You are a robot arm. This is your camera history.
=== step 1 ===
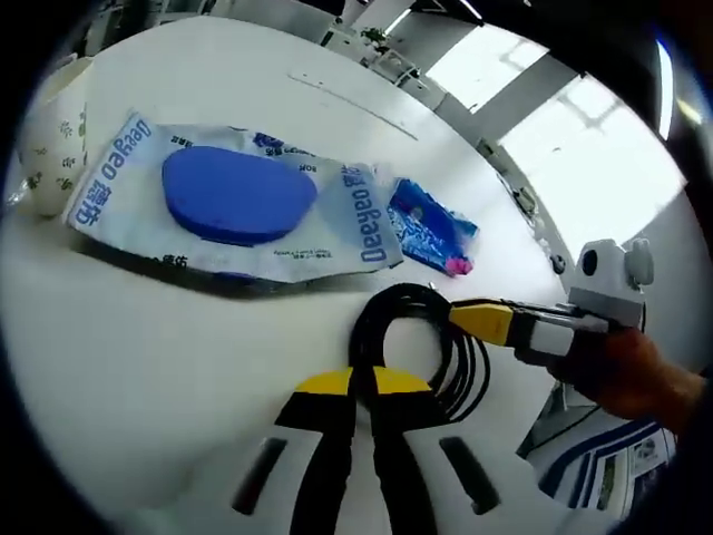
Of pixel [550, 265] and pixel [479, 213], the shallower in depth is pixel [479, 213].
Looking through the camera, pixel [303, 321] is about 12.5 centimeters away.
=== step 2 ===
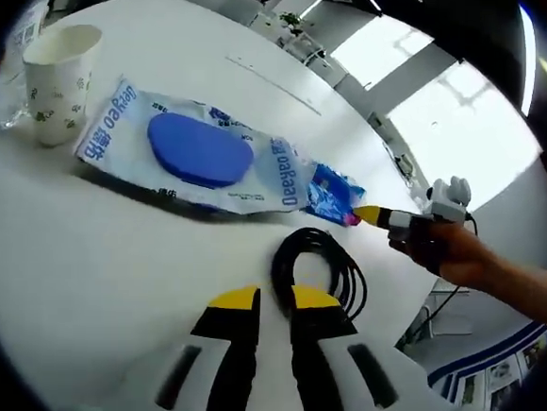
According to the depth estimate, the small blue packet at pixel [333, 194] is 29.2 centimeters from the camera.
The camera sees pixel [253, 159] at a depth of 20.5 centimeters.
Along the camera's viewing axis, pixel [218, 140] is 18.2 centimeters out.
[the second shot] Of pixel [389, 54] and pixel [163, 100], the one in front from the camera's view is pixel [163, 100].
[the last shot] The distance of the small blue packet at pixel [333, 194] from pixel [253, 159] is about 14.6 centimeters.
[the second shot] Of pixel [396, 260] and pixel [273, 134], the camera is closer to pixel [273, 134].
